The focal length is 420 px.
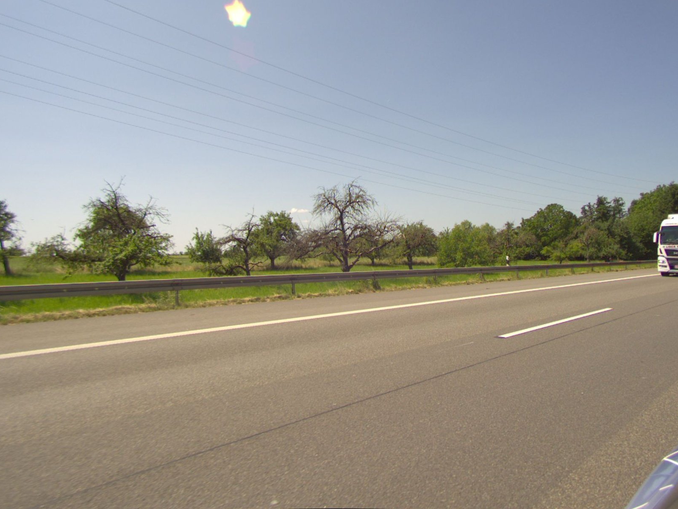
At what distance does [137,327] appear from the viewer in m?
8.29

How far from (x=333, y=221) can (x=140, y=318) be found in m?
27.6

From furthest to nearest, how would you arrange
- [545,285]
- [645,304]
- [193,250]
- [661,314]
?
[193,250] → [545,285] → [645,304] → [661,314]

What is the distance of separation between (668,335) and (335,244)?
28856mm

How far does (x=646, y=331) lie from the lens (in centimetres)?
769

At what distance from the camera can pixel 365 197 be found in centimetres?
3765

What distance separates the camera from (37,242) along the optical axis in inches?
971

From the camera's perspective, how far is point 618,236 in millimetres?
79307

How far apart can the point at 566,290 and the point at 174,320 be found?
13.9 meters

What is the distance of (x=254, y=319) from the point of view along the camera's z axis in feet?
30.4

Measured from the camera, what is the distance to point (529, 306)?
11.3 m

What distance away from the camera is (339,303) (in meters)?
12.0

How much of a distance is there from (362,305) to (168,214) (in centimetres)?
1948

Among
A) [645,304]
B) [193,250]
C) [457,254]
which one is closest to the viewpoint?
[645,304]

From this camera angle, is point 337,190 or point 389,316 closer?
point 389,316

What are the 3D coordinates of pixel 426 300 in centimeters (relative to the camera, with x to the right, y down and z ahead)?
(266, 133, 1282)

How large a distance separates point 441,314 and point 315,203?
29771 millimetres

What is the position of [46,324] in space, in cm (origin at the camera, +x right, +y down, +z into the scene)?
(-599, 138, 863)

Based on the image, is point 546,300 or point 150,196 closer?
point 546,300

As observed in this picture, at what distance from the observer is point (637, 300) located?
41.5 ft

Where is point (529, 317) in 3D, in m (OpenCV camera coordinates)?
(4.22, 1.35, 9.32)

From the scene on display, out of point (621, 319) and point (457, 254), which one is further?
point (457, 254)

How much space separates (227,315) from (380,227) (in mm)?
27513
